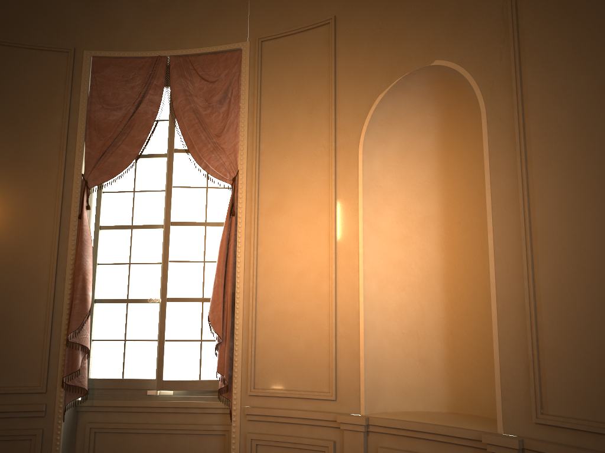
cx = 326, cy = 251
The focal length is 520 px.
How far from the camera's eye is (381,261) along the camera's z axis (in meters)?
3.66

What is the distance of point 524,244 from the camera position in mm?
2745

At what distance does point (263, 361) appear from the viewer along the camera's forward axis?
381 centimetres

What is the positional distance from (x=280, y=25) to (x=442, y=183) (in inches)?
72.5

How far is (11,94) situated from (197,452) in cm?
324

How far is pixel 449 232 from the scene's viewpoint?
12.0ft

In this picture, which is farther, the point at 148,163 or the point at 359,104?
the point at 148,163

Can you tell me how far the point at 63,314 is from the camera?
4.06 meters

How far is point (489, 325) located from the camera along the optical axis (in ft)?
10.9

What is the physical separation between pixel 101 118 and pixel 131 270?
1.27 meters

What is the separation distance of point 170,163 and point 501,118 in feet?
8.73

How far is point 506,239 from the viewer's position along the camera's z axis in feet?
9.39

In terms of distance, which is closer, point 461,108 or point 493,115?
point 493,115

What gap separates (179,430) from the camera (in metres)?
4.09

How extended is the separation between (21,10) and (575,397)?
16.3 ft

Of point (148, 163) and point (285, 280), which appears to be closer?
point (285, 280)

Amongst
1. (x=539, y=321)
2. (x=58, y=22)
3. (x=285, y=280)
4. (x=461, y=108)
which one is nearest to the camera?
(x=539, y=321)

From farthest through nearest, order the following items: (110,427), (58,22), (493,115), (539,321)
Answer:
(58,22), (110,427), (493,115), (539,321)

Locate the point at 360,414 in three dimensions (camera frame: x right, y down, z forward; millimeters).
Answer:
(220, 1067, 3398)

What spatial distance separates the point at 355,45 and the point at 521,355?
2.46 m

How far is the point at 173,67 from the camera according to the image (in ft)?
14.4

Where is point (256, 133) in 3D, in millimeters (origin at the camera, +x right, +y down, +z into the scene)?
(-551, -916, 4093)

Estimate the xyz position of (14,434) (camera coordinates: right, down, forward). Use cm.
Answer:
(-230, 135, 386)
